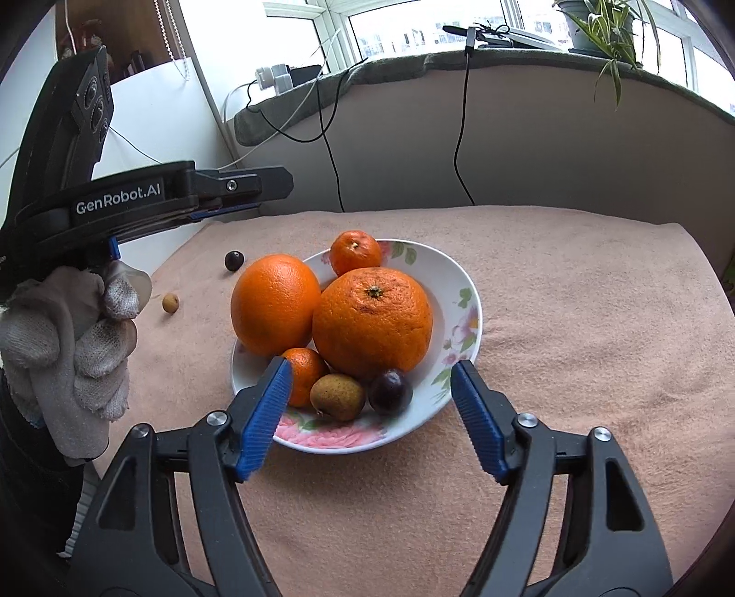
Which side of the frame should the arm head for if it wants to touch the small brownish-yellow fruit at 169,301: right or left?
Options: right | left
left

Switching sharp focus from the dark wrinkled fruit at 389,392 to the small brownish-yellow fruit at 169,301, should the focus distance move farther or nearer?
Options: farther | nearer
farther

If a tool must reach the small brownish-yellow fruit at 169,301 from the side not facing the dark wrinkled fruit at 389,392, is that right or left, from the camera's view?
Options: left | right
left

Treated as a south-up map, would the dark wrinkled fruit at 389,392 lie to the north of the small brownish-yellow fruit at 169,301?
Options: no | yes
yes

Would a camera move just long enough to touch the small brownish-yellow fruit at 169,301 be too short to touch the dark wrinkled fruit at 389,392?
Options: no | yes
no

